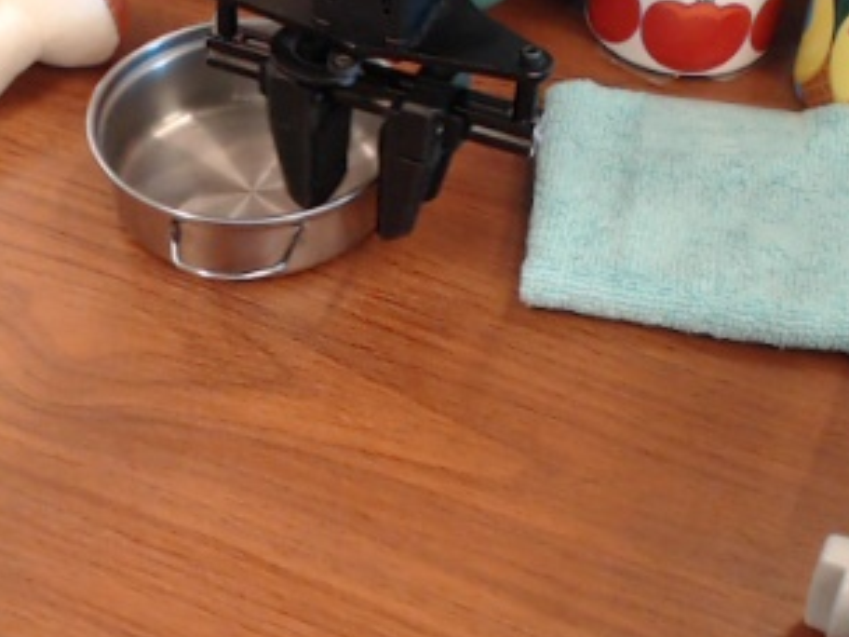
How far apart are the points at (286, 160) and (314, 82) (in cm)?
3.0
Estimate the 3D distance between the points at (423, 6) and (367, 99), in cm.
3.4
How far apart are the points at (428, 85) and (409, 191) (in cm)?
3.3
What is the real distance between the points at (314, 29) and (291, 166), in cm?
4.8
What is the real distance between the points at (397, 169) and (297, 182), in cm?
3.7
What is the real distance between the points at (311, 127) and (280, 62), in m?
0.022
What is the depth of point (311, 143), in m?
0.497
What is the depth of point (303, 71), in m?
0.483
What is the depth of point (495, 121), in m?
0.470
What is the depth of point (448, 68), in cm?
47.3
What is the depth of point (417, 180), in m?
0.484
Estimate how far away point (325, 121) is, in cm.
50.2
